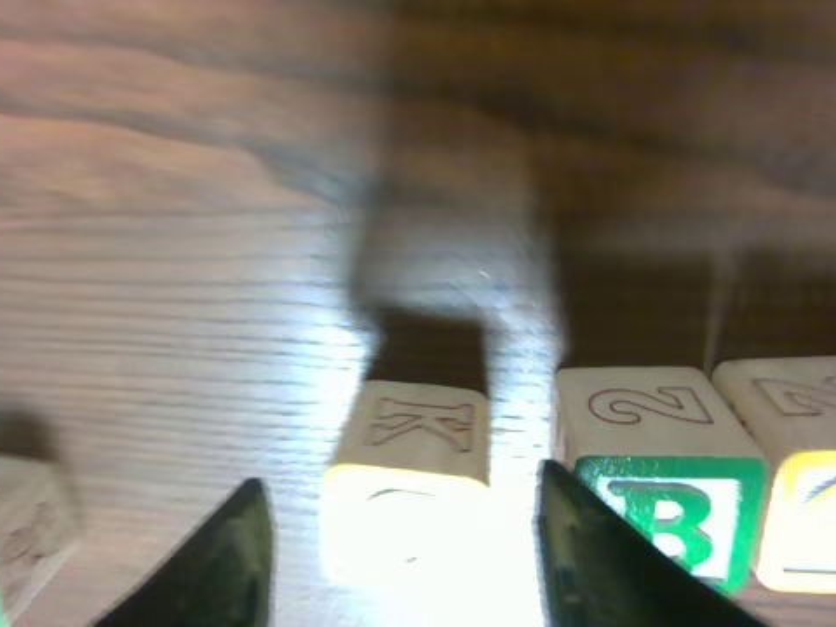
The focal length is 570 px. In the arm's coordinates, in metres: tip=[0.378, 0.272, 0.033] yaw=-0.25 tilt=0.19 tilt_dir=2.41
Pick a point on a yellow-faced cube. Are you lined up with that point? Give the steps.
Yellow-faced cube: at (403, 488)
Spot straight below the gripper: (393, 494)
Error right in the picture ≈ 0.002 m
Error up in the picture ≈ 0.000 m
Picture right, in the arm's axes = (cos(yaw), sin(yaw)) = (cos(-0.25), sin(-0.25)) = (0.969, -0.247)
Picture up, in the arm's axes = (-sin(yaw), cos(yaw)) = (0.247, 0.969)
Move = error right · picture right + error up · picture up = 0.002 · (0.969, -0.247) + 0.000 · (0.247, 0.969) = (0.002, 0.000) m
Goal = tip + move = (0.378, 0.272) + (0.002, 0.000) = (0.380, 0.272) m
Length of the move = √(0.002² + 0.000²) = 0.002 m
Lined up (within 0.02 m)? 0.002 < 0.02, so yes
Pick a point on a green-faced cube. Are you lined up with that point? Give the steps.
Green-faced cube: at (659, 446)
Spot straight below the gripper: (393, 494)
Error right in the picture ≈ 0.044 m
Error up in the picture ≈ 0.011 m
Picture right, in the arm's axes = (cos(yaw), sin(yaw)) = (cos(-0.25), sin(-0.25)) = (0.969, -0.247)
Picture up, in the arm's axes = (-sin(yaw), cos(yaw)) = (0.247, 0.969)
Move = error right · picture right + error up · picture up = 0.044 · (0.969, -0.247) + 0.011 · (0.247, 0.969) = (0.045, 0.000) m
Goal = tip + move = (0.378, 0.272) + (0.045, 0.000) = (0.423, 0.272) m
Length of the move = √(0.045² + 0.000²) = 0.045 m
Lined up (within 0.02 m)? 0.045 ≥ 0.02, so no
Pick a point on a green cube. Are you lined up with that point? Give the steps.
Green cube: at (690, 498)
Spot straight below the gripper: (393, 494)
Error right in the picture ≈ 0.049 m
Error up in the picture ≈ 0.004 m
Picture right, in the arm's axes = (cos(yaw), sin(yaw)) = (cos(-0.25), sin(-0.25)) = (0.969, -0.247)
Picture up, in the arm's axes = (-sin(yaw), cos(yaw)) = (0.247, 0.969)
Move = error right · picture right + error up · picture up = 0.049 · (0.969, -0.247) + 0.004 · (0.247, 0.969) = (0.048, -0.008) m
Goal = tip + move = (0.378, 0.272) + (0.048, -0.008) = (0.426, 0.264) m
Length of the move = √(0.048² + (-0.008)²) = 0.049 m
Lined up (within 0.02 m)? 0.049 ≥ 0.02, so no
